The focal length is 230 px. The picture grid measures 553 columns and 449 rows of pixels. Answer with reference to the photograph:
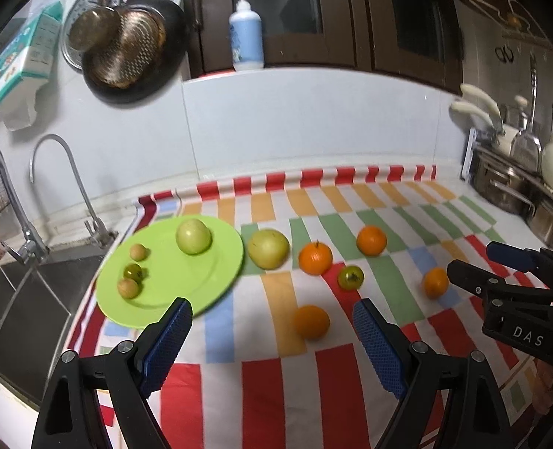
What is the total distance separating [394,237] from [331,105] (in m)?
0.281

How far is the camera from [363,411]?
12.8 centimetres

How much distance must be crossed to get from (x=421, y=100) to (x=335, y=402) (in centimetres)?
59.5

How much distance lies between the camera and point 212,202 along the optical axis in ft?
1.460

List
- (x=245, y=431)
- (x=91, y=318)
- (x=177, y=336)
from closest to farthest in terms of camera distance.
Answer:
(x=177, y=336), (x=245, y=431), (x=91, y=318)

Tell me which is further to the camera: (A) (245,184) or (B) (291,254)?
(A) (245,184)

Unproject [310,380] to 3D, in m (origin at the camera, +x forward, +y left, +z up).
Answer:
(0.160, -0.030, -0.132)

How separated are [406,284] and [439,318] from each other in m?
0.062

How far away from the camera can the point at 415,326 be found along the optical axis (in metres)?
0.188

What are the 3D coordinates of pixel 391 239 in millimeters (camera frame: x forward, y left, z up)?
(312, -173, -20)

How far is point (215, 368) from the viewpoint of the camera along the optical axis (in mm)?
172

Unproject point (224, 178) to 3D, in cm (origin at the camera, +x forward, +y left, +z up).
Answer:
(43.5, 10.1, 9.2)

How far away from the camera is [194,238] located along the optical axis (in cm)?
28.8

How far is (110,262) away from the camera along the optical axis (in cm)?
27.8

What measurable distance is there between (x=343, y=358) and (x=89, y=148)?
0.582m

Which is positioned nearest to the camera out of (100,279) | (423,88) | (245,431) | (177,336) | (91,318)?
(177,336)

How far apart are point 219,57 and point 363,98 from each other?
309 millimetres

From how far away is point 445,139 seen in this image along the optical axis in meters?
0.460

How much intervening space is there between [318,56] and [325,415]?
58.9 centimetres

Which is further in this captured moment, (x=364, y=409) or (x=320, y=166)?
(x=320, y=166)

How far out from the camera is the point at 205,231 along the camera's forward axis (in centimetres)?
30.1

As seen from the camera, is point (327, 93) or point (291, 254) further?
point (327, 93)

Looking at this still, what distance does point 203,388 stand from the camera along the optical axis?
15.4 cm
